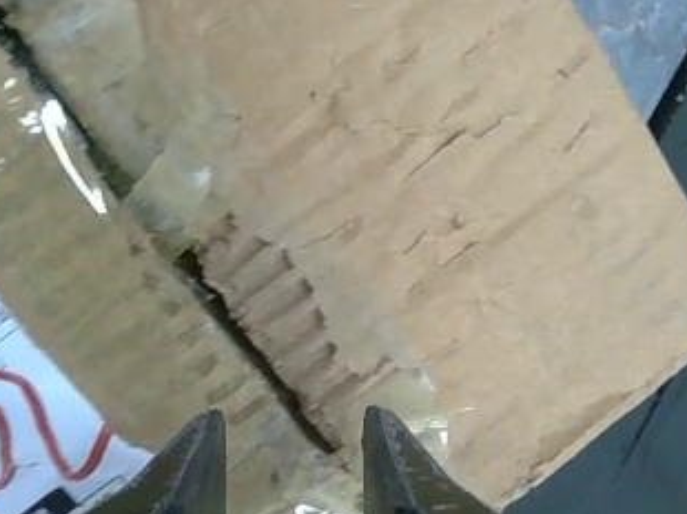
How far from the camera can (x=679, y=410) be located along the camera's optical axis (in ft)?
1.31

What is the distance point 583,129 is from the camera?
7.28 inches

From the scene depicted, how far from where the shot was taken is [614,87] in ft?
0.61

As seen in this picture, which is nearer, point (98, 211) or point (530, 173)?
point (98, 211)

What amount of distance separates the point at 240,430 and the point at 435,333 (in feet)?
0.15

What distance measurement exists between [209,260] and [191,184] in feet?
0.05

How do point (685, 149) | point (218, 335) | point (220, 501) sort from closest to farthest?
1. point (220, 501)
2. point (218, 335)
3. point (685, 149)

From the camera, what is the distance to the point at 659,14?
0.39 meters

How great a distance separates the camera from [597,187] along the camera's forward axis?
0.611ft

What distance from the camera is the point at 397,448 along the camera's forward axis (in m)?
0.12

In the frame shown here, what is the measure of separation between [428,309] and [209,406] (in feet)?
0.16

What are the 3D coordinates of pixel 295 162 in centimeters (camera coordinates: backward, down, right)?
(-17.5, -1.9, -1.0)

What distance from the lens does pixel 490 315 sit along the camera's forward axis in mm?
184

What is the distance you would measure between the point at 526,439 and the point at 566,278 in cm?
3.5

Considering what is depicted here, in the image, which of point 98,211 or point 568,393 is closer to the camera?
point 98,211

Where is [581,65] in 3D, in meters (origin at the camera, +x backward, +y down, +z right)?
(-0.183, -0.039, 0.049)

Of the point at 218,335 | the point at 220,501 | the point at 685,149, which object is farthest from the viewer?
the point at 685,149

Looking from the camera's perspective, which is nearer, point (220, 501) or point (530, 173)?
point (220, 501)

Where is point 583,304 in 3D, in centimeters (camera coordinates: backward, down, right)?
(-18.7, 1.0, 5.1)

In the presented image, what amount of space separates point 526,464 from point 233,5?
11.1 cm

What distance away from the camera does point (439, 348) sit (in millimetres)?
181

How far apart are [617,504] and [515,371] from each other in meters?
0.25

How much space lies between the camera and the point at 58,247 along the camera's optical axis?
0.522 feet
